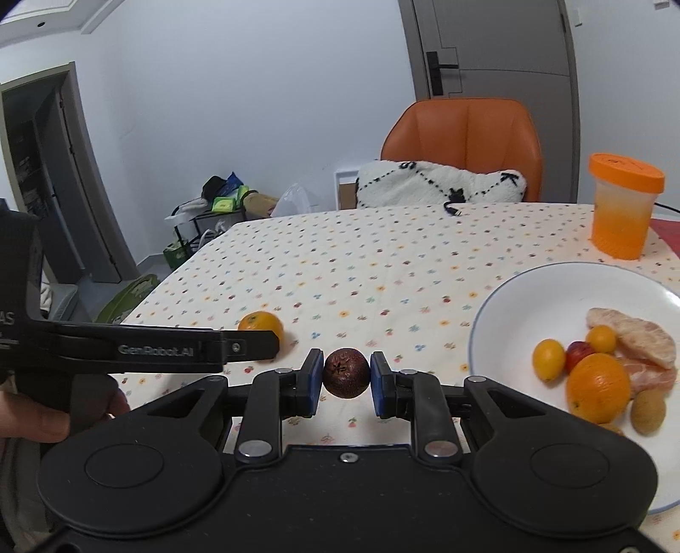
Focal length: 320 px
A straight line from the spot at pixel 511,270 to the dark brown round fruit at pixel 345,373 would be 23.9cm long.
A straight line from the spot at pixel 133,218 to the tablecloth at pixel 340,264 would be 265.8cm long.
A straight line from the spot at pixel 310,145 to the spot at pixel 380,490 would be 179.3cm long.
